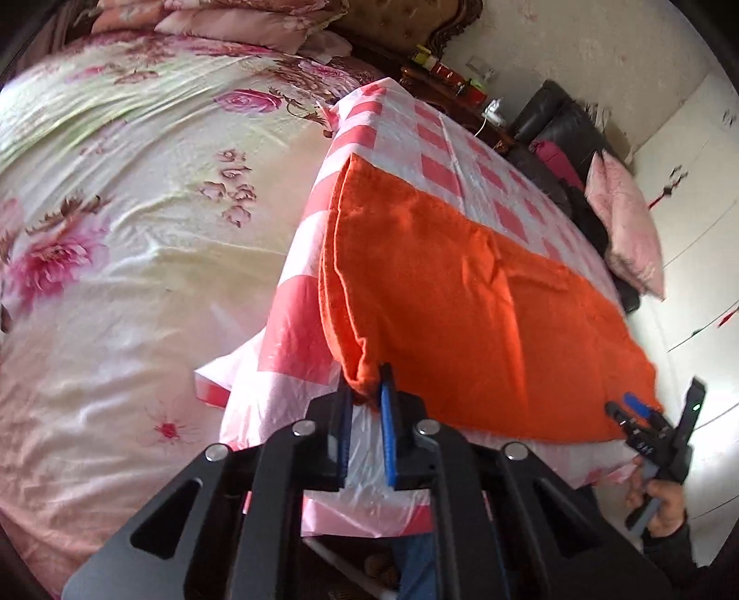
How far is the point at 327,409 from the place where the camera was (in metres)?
0.089

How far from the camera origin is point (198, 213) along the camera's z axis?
26.5 cm

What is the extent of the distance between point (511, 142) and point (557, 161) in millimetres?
218

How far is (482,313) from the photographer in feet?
0.631

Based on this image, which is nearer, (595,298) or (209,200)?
(209,200)

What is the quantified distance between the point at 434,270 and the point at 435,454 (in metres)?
0.139

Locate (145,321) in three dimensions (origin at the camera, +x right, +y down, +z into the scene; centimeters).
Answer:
(-19.3, 1.5, 19.2)

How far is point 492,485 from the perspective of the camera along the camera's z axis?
0.062m

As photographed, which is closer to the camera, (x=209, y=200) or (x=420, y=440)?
(x=420, y=440)

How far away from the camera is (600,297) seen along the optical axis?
14.01 inches

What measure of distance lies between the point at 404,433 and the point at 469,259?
6.70 inches

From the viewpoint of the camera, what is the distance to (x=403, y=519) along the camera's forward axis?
11.2cm

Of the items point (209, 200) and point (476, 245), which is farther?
point (209, 200)

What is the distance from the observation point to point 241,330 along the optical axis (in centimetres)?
23.7

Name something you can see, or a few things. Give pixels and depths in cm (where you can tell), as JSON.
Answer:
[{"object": "pants", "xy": [461, 313], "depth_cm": 18.2}, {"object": "floral sheet", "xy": [116, 222]}]

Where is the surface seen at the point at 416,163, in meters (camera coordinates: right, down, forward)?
(0.053, -0.154, 0.282)

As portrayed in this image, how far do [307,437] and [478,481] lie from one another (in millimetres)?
47

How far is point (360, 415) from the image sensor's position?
127 millimetres
